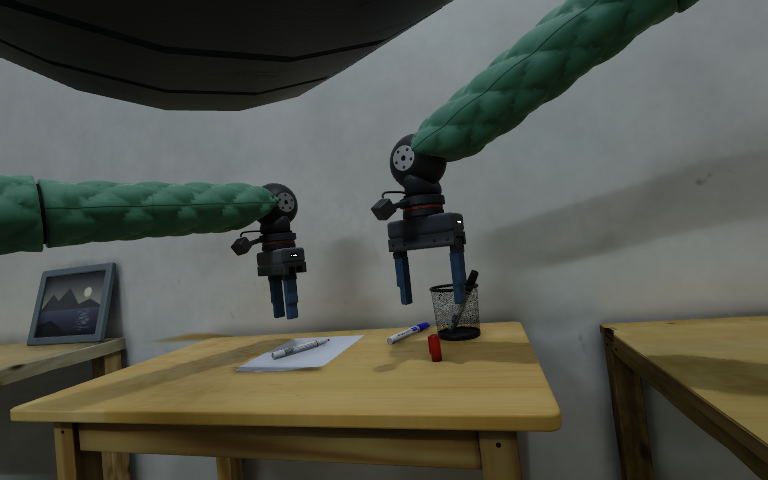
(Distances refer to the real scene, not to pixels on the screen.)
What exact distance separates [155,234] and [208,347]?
423 mm

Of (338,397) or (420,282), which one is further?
(420,282)

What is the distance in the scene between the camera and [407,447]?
0.445m

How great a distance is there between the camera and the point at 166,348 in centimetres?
104.6

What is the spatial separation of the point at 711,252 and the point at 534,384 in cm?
54.1

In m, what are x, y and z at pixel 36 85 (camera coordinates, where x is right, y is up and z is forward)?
(-1.127, 0.501, 1.189)

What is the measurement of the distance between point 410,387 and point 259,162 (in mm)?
729

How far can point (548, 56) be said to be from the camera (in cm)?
42.1

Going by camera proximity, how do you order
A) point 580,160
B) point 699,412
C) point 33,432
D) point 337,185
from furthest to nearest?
point 33,432
point 337,185
point 580,160
point 699,412

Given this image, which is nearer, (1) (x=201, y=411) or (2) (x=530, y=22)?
(1) (x=201, y=411)

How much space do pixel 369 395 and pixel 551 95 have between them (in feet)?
1.442

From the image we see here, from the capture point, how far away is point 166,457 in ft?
3.424

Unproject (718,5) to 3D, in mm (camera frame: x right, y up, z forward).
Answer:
(642, 450, 704)

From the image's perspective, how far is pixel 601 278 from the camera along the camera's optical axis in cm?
75.4

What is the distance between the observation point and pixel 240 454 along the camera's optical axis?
0.507 metres

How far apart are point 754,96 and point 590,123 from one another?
278 mm

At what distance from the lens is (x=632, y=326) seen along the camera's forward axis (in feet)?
2.315

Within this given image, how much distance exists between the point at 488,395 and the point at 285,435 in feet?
0.894

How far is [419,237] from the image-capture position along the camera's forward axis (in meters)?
0.546

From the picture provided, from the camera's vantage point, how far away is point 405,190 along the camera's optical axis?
0.546 metres

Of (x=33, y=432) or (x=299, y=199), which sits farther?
(x=33, y=432)

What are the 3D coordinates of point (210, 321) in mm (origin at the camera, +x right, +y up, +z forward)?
(-476, -224, 1007)

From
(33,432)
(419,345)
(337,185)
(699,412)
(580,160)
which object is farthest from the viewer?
(33,432)
